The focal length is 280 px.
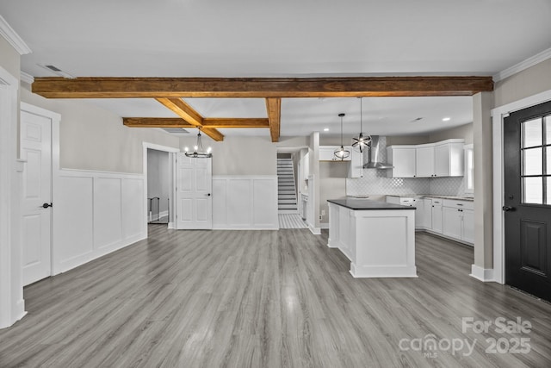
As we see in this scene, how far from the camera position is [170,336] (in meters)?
2.30

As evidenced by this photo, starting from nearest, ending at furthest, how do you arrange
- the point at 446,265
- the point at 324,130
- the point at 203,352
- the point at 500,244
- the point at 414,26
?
1. the point at 203,352
2. the point at 414,26
3. the point at 500,244
4. the point at 446,265
5. the point at 324,130

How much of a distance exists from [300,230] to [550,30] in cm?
590

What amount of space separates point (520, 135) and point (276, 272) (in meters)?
3.47

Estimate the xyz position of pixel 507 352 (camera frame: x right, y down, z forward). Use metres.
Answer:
(1.74, 1.26, 2.09)

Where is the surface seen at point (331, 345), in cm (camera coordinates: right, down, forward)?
(43, 125, 217)

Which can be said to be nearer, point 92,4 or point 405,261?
point 92,4

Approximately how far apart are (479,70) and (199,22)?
332 cm

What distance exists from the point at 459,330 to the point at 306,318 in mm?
1293

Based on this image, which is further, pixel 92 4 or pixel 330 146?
pixel 330 146

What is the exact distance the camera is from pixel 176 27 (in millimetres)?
2453

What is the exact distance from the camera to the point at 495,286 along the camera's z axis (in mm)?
3410

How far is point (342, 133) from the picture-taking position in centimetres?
731

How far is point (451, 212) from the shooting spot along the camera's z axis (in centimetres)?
600

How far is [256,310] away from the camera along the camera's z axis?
2.76m

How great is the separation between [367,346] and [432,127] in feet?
20.2

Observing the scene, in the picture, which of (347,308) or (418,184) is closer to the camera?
(347,308)

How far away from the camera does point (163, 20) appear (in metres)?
2.35

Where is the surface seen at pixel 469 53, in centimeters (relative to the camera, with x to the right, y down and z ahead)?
(207, -140, 297)

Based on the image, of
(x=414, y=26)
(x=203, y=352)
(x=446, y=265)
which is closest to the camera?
(x=203, y=352)

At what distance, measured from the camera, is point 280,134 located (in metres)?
7.48

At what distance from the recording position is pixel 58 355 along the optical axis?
6.75 feet

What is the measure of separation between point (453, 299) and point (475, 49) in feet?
8.70
